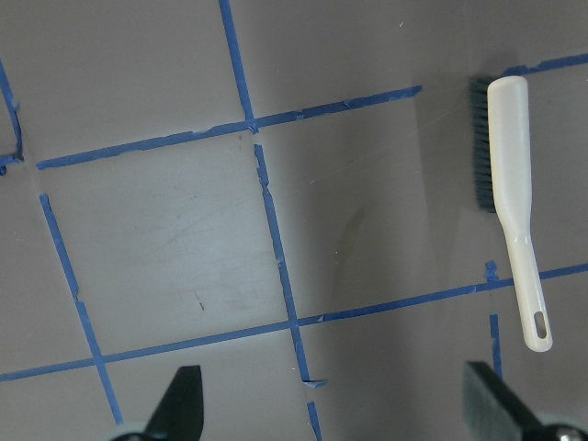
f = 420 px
In the gripper's forward direction, the gap from the tips to the brush handle at (x=507, y=92) measures 26 cm.
Getting the TCP in line with the brush handle at (x=507, y=92) takes 19 cm to the right and 16 cm up.
